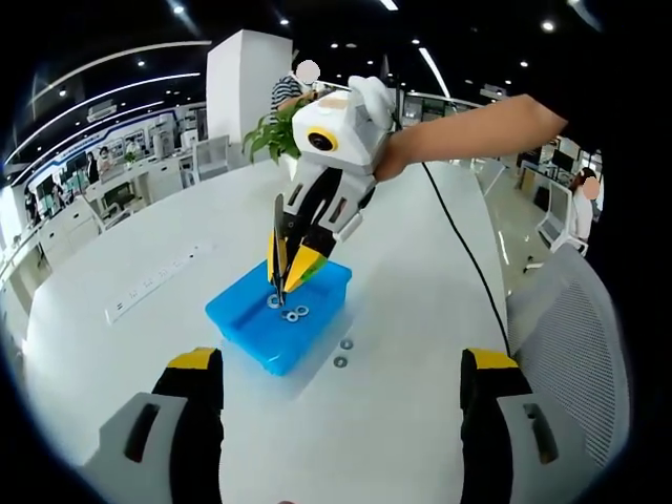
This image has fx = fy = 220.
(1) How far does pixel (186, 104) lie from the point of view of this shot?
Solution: Maybe 345.3 cm.
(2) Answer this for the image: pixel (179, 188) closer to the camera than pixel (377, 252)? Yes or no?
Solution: no
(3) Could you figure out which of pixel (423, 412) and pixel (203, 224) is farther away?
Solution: Pixel (203, 224) is farther.
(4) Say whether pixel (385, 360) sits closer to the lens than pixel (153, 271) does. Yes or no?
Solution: yes
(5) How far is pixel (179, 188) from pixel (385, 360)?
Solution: They're about 259.0 cm apart.
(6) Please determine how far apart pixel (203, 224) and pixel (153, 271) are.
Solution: Best guess: 21.0 cm.
